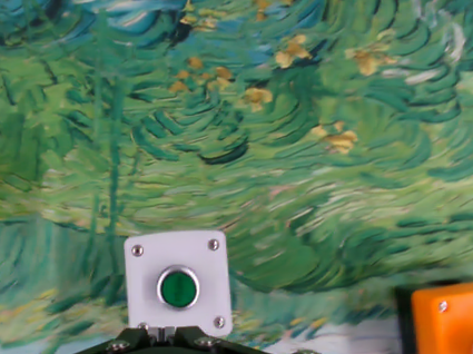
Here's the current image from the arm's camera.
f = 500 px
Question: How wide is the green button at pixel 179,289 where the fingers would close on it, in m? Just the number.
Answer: 0.024

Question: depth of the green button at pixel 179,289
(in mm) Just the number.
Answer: 333

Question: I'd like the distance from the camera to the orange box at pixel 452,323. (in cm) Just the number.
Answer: 35.7

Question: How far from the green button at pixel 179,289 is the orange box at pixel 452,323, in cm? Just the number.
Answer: 19.7

